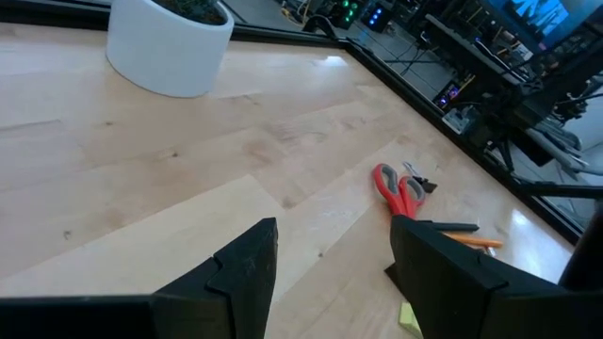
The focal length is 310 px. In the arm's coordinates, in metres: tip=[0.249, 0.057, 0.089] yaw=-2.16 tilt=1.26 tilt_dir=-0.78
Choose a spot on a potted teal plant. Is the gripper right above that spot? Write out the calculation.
Potted teal plant: pixel (168, 38)
Spot straight below the gripper: (229, 326)
Error right in the image ≈ -0.106 m
Error up in the image ≈ 0.179 m
Image right, in the arm's axes = (cos(yaw), sin(yaw)) = (cos(-2.16), sin(-2.16)) = (-0.556, -0.831)
Image up, in the arm's axes = (-sin(yaw), cos(yaw)) = (0.831, -0.556)
Move = error right * image right + error up * image up = -0.106 * (-0.556, -0.831) + 0.179 * (0.831, -0.556) = (0.208, -0.011) m
Goal = tip + move = (0.249, 0.057) + (0.208, -0.011) = (0.457, 0.046) m
Distance to move = sqrt(0.208^2 + (-0.011)^2) = 0.208 m
Lined up (within 0.02 m)? 0.208 >= 0.02, so no
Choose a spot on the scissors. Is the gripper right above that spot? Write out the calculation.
Scissors: pixel (402, 193)
Spot straight below the gripper: (229, 326)
Error right in the image ≈ 0.170 m
Error up in the image ≈ 0.177 m
Image right, in the arm's axes = (cos(yaw), sin(yaw)) = (cos(-2.16), sin(-2.16)) = (-0.556, -0.831)
Image up, in the arm's axes = (-sin(yaw), cos(yaw)) = (0.831, -0.556)
Move = error right * image right + error up * image up = 0.170 * (-0.556, -0.831) + 0.177 * (0.831, -0.556) = (0.053, -0.240) m
Goal = tip + move = (0.249, 0.057) + (0.053, -0.240) = (0.302, -0.183) m
Distance to move = sqrt(0.053^2 + (-0.240)^2) = 0.246 m
Lined up (within 0.02 m)? 0.246 >= 0.02, so no
